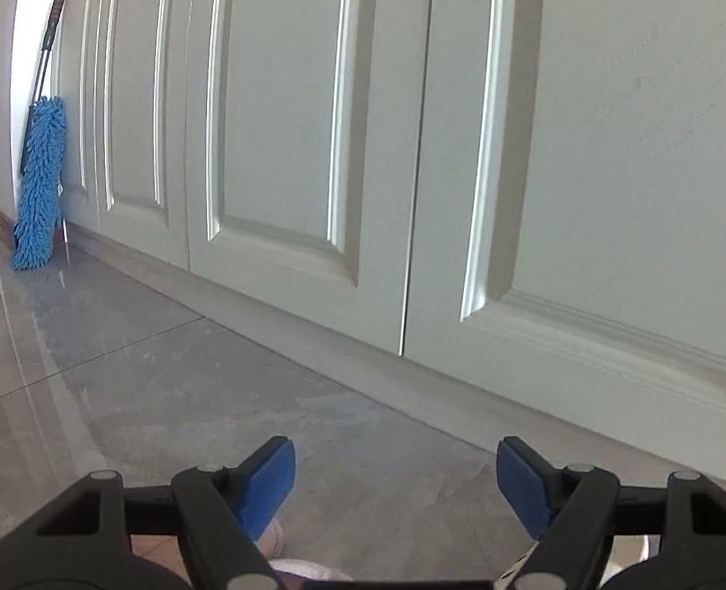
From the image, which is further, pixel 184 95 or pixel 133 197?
pixel 133 197

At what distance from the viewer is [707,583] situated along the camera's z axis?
4.8 cm

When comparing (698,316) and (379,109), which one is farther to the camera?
(379,109)

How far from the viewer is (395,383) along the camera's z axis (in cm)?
52.9

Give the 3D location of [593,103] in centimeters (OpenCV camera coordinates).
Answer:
(16.3, -14.2, 30.8)

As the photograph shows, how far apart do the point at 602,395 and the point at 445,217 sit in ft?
0.660

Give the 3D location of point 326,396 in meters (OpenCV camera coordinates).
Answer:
(-0.043, 0.117, 0.561)

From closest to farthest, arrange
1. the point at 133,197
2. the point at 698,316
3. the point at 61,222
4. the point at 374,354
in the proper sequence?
the point at 698,316 → the point at 374,354 → the point at 133,197 → the point at 61,222

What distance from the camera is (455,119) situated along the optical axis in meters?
0.385

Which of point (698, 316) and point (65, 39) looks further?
point (65, 39)

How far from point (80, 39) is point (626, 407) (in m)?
1.172

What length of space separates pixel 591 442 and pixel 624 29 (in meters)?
0.346

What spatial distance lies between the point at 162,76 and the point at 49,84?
0.645 metres

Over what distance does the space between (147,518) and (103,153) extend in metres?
0.951

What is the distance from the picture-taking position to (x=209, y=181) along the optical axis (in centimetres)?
62.9

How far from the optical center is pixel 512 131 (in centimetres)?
36.0

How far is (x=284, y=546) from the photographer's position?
1.154 ft

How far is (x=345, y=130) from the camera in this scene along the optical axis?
466 mm

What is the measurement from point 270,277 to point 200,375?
154mm

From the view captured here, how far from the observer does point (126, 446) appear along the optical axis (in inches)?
17.90

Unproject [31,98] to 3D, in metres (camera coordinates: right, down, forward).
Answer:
(-0.860, -0.517, 0.973)

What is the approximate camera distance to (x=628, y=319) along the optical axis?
333mm

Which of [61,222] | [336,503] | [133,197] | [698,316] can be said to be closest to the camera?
[698,316]
